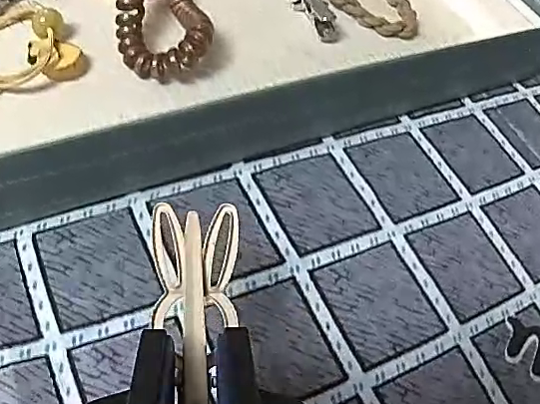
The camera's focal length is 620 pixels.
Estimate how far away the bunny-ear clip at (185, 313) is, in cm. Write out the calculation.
Physical span ≈ 1.9 cm
Opposite edges: (153, 313), (236, 313)
Span in the image = 236 − 153 = 83 px
Distance = focal length × physical span ÷ span in the image = 620 × 1.9 ÷ 83 = 14.2 cm
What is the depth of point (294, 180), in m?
0.217
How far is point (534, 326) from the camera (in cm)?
18.5
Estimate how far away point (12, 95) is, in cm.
22.7
